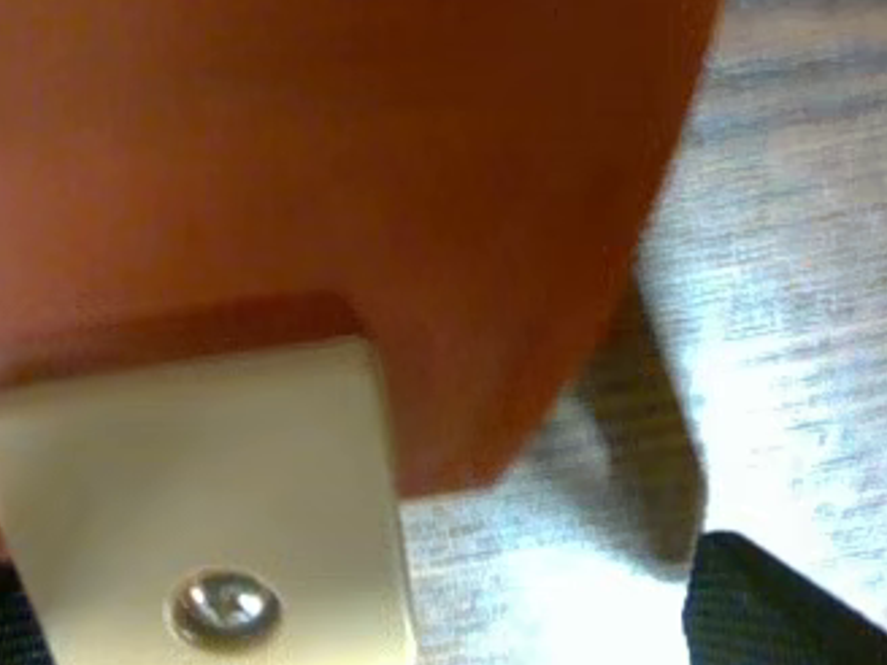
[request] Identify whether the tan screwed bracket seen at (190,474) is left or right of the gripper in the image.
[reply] left
